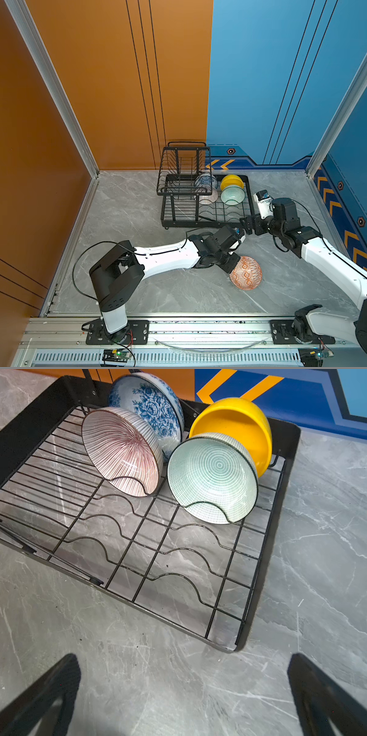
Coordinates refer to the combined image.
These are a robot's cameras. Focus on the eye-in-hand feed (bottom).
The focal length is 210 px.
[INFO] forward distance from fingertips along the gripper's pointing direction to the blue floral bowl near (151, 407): 32.0 centimeters
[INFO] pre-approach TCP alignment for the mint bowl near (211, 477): 3.8 centimeters right / 4.0 centimeters up
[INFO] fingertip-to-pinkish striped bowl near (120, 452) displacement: 9.7 centimeters left / 6.7 centimeters up / 27.8 centimeters forward
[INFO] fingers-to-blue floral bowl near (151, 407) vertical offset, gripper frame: 12.4 centimeters up
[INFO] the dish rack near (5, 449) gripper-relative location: 27.3 centimeters left / 7.1 centimeters up / 28.5 centimeters forward
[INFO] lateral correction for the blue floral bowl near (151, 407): 5.1 centimeters left
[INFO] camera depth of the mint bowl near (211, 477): 28.2 centimeters
